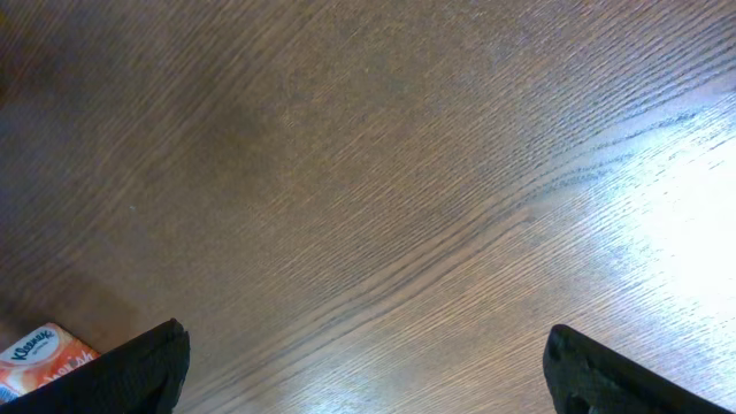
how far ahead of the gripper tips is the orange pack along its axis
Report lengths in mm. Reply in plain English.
The orange pack lies ahead of the gripper tips, along the gripper axis, by 131 mm.
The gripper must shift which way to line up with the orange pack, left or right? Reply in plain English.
To reach the orange pack, the hand has to go left.
